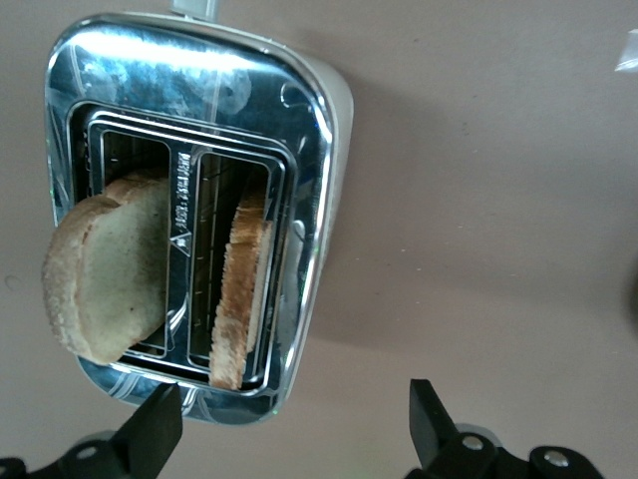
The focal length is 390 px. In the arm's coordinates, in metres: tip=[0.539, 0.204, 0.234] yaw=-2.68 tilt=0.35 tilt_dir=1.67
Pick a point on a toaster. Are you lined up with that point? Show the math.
Toaster: at (204, 100)
Going straight down, the gripper lands at: (341, 208)
Error right in the image ~ -0.049 m
Error up in the image ~ 0.113 m
Image right, in the arm's axes = (cos(yaw), sin(yaw)) = (cos(-2.68), sin(-2.68)) = (-0.895, -0.445)
Image up, in the arm's axes = (-sin(yaw), cos(yaw)) = (0.445, -0.895)
Move = error right * image right + error up * image up = -0.049 * (-0.895, -0.445) + 0.113 * (0.445, -0.895) = (0.094, -0.079) m
New position = tip + move = (0.539, 0.204) + (0.094, -0.079) = (0.633, 0.125) m
Length of the move = sqrt(0.094**2 + (-0.079)**2) = 0.123 m
Lined up (within 0.02 m)? 0.123 >= 0.02, so no
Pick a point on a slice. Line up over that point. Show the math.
Slice: at (105, 263)
Going straight down, the gripper lands at: (341, 208)
Error right in the image ~ -0.105 m
Error up in the image ~ 0.036 m (measured parallel to the ground, though from here the point appears below the landing spot)
Image right, in the arm's axes = (cos(yaw), sin(yaw)) = (cos(-2.68), sin(-2.68)) = (-0.895, -0.445)
Image up, in the arm's axes = (-sin(yaw), cos(yaw)) = (0.445, -0.895)
Move = error right * image right + error up * image up = -0.105 * (-0.895, -0.445) + 0.036 * (0.445, -0.895) = (0.110, 0.015) m
New position = tip + move = (0.539, 0.204) + (0.110, 0.015) = (0.649, 0.219) m
Length of the move = sqrt(0.110**2 + 0.015**2) = 0.111 m
Lined up before moving (within 0.02 m)? 0.111 >= 0.02, so no
